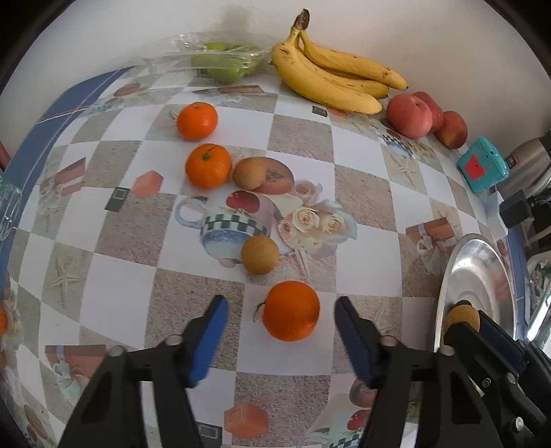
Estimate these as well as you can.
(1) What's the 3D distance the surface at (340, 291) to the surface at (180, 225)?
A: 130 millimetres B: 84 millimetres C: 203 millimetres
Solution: A
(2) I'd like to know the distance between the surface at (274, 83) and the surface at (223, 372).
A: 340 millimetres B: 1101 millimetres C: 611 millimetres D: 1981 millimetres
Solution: A
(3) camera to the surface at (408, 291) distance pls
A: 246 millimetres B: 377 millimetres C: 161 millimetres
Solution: C
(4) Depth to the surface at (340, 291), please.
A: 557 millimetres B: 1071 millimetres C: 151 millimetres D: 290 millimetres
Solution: C
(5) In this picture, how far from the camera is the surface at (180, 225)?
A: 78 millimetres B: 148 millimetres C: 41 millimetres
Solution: B
